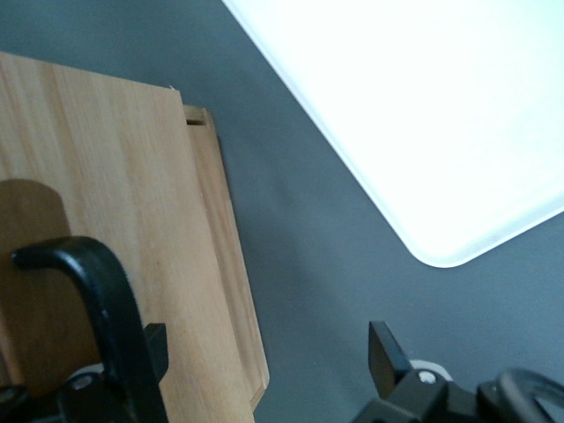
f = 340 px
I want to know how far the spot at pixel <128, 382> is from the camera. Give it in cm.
From the viewpoint of this photo, the spot at pixel <128, 382> is 10.7 cm away.

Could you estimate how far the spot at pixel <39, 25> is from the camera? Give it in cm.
The camera is separated from the spot at pixel <39, 25> by 44.0 cm.

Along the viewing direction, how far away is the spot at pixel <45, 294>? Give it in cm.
The distance from the camera to the spot at pixel <45, 294> is 11.9 cm.

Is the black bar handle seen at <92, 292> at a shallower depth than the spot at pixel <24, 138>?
Yes.

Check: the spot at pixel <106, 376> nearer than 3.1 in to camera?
No.

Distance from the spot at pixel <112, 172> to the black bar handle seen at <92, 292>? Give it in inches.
Between the black bar handle seen at <92, 292> and the spot at pixel <112, 172>, the distance is 3.2 in.

